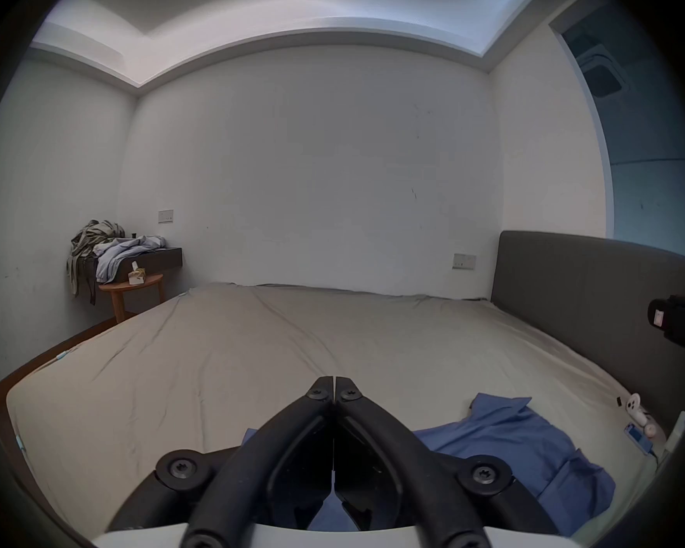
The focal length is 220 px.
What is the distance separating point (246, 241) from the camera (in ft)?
4.429

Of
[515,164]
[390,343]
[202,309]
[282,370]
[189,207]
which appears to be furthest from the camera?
[189,207]

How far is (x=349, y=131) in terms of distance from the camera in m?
1.208

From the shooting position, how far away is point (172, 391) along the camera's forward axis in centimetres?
38.5

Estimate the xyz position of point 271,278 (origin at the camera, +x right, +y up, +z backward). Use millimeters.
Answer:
(-463, -29, -1391)

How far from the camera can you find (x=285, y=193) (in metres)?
1.291

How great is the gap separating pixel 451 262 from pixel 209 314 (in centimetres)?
141.1

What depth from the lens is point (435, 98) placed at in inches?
44.42

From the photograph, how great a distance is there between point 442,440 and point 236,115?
1.935m

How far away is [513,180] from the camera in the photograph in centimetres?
110.4

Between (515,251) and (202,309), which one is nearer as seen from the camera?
(202,309)

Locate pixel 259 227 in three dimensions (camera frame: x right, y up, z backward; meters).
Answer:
(-0.525, 0.303, -1.332)

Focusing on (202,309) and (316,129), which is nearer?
(202,309)

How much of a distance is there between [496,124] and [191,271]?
2.511 m

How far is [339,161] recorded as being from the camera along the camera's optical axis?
124.7 cm

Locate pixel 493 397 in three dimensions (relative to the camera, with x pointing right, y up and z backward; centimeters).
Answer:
(38.0, -30.4, -41.0)

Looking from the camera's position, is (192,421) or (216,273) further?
(216,273)

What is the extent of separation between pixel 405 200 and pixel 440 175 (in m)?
0.298

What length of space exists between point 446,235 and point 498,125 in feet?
3.321

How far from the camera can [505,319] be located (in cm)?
99.6

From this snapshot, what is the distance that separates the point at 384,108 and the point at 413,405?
5.135 ft

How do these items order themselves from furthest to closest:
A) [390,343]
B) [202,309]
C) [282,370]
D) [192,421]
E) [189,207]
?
[189,207], [202,309], [390,343], [282,370], [192,421]

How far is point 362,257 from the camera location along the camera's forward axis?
135.1 centimetres
